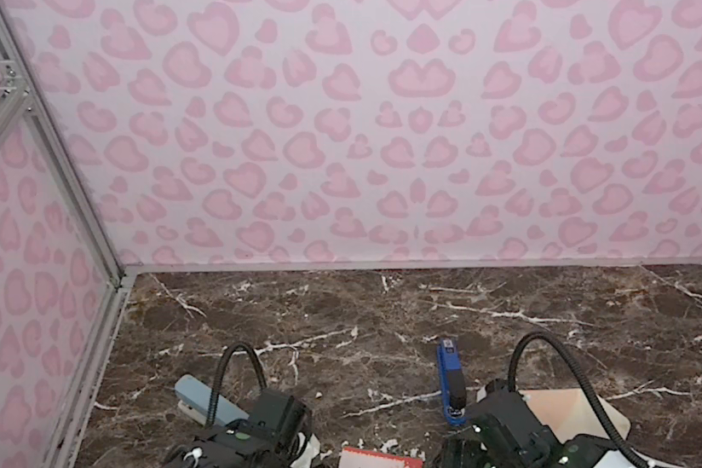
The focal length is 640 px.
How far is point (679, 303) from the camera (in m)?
1.175
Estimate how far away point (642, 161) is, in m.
1.099
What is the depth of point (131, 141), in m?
1.064
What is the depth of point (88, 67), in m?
0.961
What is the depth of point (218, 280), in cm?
122.2
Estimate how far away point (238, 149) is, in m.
1.074
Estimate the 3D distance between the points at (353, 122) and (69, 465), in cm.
70.2
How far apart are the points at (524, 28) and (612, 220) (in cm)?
42.1
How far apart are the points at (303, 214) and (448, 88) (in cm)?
35.2
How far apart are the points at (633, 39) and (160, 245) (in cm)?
89.3
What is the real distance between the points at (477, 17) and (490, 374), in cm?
54.9
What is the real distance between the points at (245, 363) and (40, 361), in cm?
32.9
